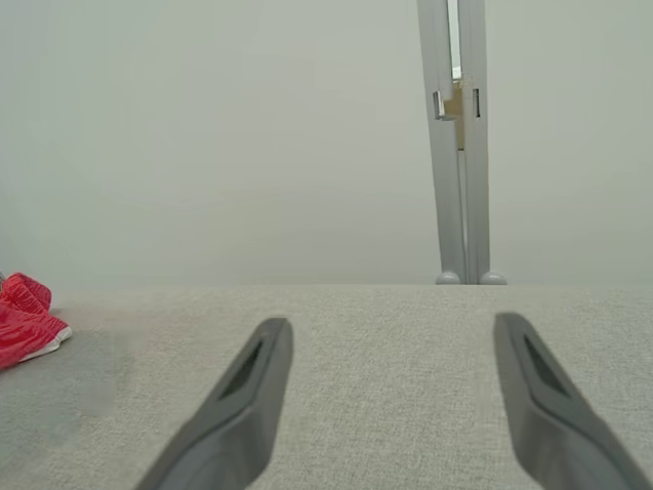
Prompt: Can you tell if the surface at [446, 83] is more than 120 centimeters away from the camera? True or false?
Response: false

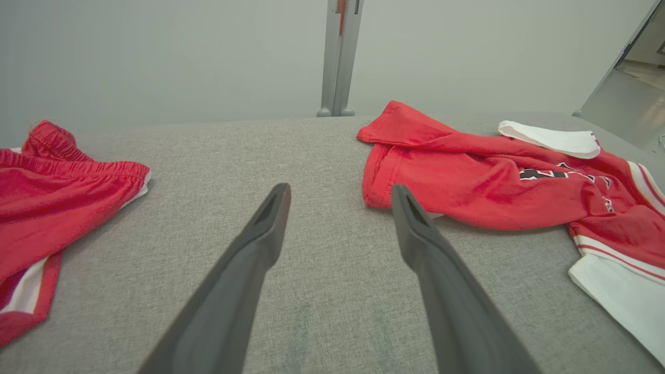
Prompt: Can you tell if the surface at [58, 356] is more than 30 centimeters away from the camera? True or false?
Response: false

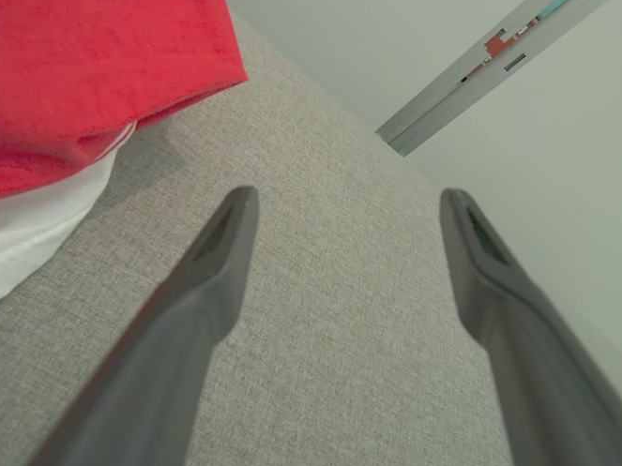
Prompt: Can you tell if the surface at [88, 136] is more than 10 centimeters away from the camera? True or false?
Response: true

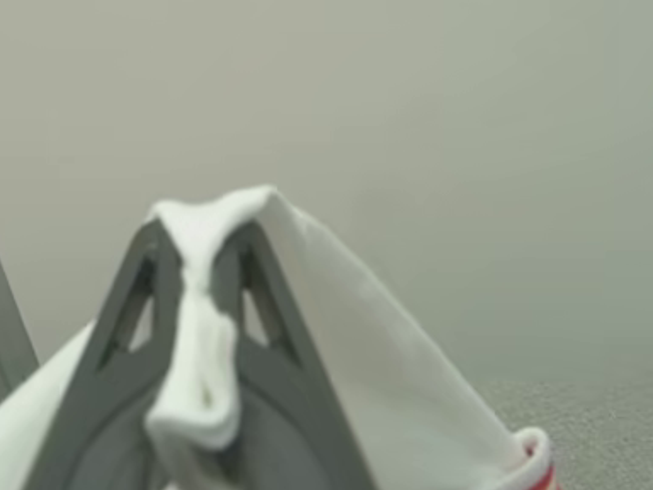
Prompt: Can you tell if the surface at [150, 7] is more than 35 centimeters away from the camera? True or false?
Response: true

